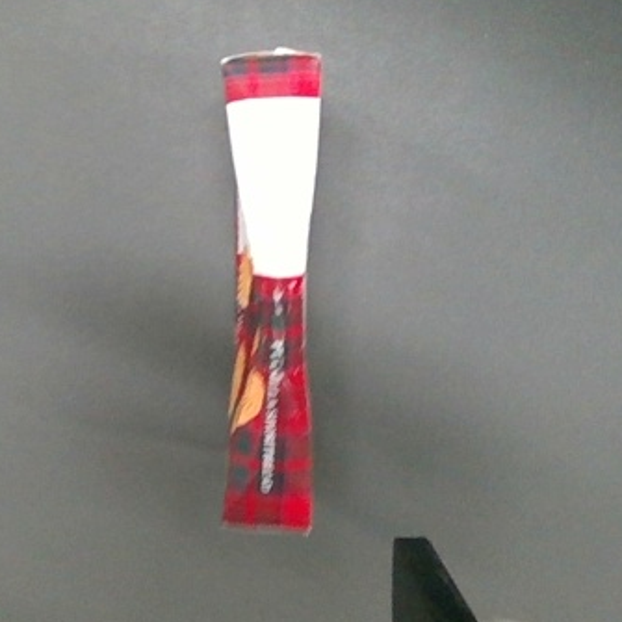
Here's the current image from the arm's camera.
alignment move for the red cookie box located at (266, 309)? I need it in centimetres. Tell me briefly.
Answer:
Adjust 2.9 centimetres right and 2.9 centimetres up.
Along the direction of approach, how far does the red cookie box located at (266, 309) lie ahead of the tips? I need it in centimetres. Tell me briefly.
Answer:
About 16.1 centimetres along the axis.
